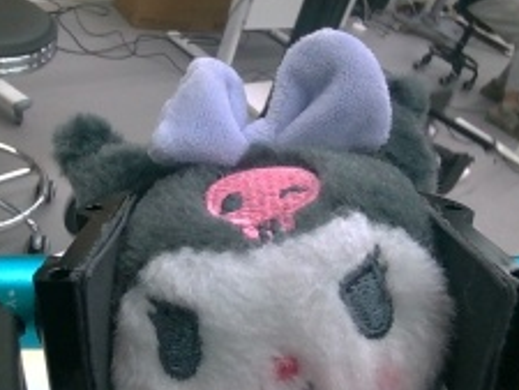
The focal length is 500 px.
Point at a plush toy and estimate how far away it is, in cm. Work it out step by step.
Pixel: (282, 312)
Edges: (117, 300), (435, 259)
Apparent size = sqrt((435 - 117)^2 + (300 - 259)^2) = 321 px
Physical size ≈ 5.5 cm
Distance = focal length * physical size / apparent size = 500 * 5.5 / 321 = 8.6 cm
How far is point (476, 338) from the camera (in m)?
0.079
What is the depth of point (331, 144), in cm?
10.3
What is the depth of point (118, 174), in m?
0.107
